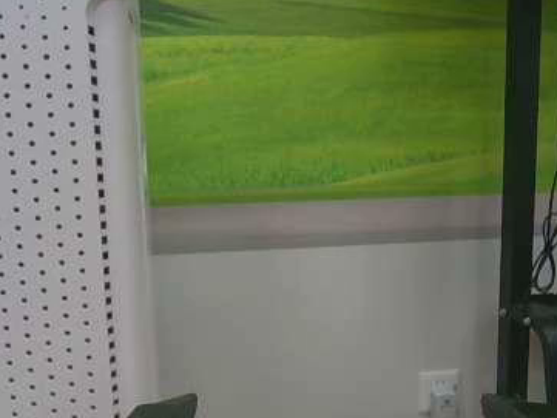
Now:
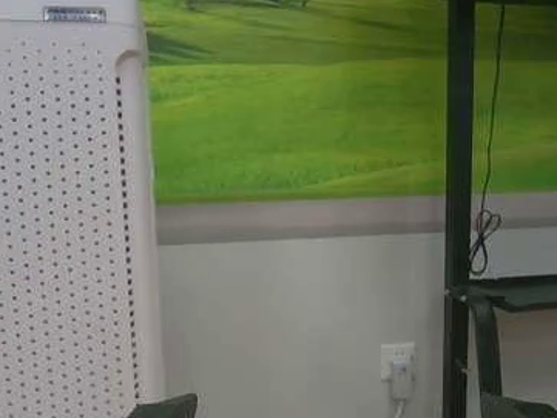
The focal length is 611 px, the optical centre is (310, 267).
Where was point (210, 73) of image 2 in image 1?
[218, 46]
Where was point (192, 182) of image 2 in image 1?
[195, 179]
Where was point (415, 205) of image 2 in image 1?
[464, 207]
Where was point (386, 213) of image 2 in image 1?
[428, 216]
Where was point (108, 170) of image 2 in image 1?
[77, 158]
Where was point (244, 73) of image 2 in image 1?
[259, 46]
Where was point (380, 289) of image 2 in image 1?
[420, 306]
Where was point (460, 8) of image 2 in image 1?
out of view
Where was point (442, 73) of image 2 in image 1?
[495, 48]
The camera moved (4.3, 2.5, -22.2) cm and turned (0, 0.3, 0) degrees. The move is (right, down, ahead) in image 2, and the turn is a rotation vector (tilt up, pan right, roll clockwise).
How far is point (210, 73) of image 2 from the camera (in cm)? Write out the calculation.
In image 1: (218, 46)
Lens distortion: small
Corrected for the turn = (218, 46) rotated by (0, -0.3, 0) degrees = (215, 46)
Shift in y = 46 - 73 = -27 px
Pixels from centre = 46 - 267 = -221 px
Depth = (focal length * move down - pixels from centre * move ahead) / shift = (611 * 2.5 - (-221) * (-22.2)) / (-27) = (1527.5 - 4906.2) / (-27) = -3378.7 / (-27) = 125.1 cm
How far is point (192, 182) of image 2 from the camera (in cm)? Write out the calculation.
In image 1: (195, 179)
Lens distortion: small
Corrected for the turn = (195, 179) rotated by (0, -0.3, 0) degrees = (192, 179)
Shift in y = 179 - 182 = -3 px, too small to triangulate
Depth by eye ≈ 127.1 cm
